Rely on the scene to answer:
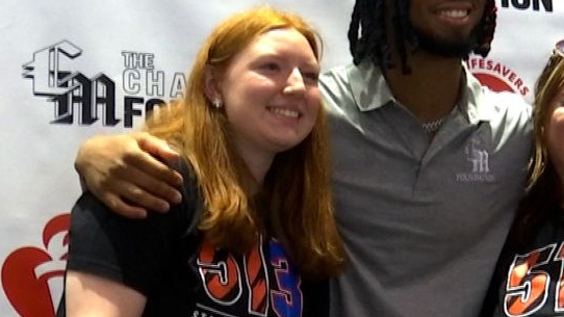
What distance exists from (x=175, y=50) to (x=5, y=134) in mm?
387

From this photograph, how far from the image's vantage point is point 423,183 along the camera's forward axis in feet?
6.86

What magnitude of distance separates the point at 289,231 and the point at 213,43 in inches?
13.2

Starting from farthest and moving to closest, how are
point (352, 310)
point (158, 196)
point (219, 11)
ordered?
point (219, 11)
point (352, 310)
point (158, 196)

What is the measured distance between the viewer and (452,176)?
2109 millimetres

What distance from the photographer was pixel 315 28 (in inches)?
99.8

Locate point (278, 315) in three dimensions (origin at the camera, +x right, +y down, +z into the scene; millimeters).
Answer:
(-5, 243, 1787)

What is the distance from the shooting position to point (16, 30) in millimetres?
2374

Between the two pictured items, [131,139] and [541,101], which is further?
[541,101]

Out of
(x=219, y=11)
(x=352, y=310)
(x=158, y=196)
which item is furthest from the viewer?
(x=219, y=11)

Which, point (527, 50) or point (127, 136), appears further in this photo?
point (527, 50)

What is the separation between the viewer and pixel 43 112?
2.37 metres

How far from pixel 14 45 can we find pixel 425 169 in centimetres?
88

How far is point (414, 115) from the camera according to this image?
2.15m

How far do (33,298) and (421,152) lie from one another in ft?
2.70

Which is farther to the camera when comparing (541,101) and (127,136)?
(541,101)

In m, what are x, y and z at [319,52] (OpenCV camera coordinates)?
(0.07, -0.19, 2.08)

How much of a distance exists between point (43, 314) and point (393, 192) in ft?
2.49

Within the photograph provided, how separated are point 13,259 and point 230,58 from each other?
71 cm

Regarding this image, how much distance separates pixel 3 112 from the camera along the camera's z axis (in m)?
2.34

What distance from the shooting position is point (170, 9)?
96.7 inches

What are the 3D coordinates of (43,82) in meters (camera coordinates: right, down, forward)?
(-0.48, -0.15, 2.37)

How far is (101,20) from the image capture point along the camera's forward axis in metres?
2.42
